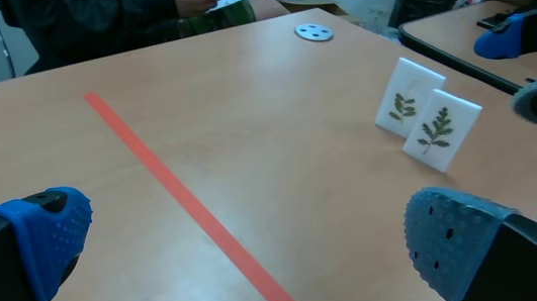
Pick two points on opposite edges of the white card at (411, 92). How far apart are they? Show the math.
Actual size ≈ 8.9 cm
Endpoints: (394, 131), (423, 67)
Size in the image = √((423 − 394)² + (131 − 67)²) = 70 px
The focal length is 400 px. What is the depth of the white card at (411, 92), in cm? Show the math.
Depth = focal length × actual size ÷ size in the image = 400 × 8.9 ÷ 70 = 50.9 cm
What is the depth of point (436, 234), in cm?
9.6
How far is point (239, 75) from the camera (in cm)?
60.4
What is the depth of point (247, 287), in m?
0.344
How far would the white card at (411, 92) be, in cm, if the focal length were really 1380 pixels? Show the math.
Depth = focal length × actual size ÷ size in the image = 1380 × 8.9 ÷ 70 = 175.5 cm
